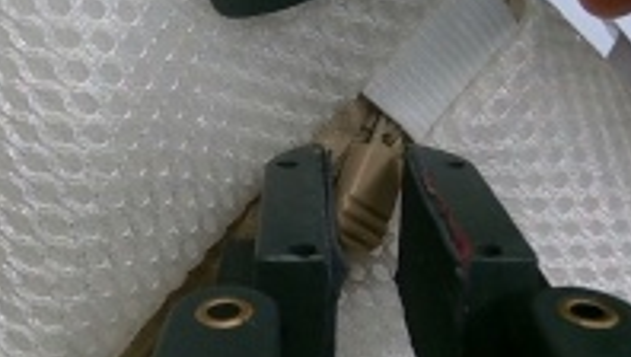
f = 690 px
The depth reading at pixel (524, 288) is 7.4 cm.
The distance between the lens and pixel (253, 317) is 6.8 cm.
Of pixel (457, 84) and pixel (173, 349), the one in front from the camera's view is pixel (173, 349).
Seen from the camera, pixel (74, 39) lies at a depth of 10.0 cm.
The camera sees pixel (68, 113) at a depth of 10.4 cm.
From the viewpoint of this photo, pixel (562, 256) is 12.6 cm away.
